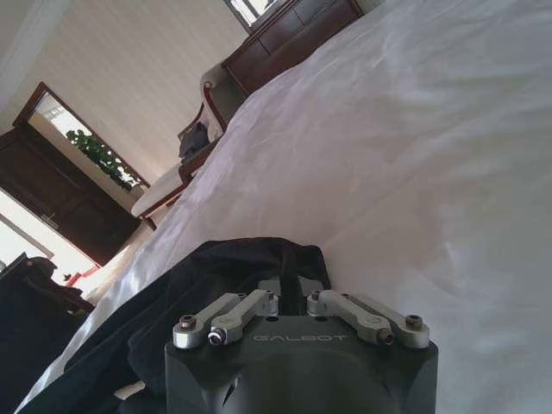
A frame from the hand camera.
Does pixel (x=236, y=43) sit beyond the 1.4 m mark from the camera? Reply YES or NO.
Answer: YES
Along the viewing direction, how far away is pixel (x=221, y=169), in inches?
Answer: 30.7
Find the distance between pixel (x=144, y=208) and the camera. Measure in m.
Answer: 3.748
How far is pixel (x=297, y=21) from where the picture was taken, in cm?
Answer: 257.6
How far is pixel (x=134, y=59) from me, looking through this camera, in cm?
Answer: 352.0
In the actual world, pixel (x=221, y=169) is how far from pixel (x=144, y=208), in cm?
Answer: 324.0
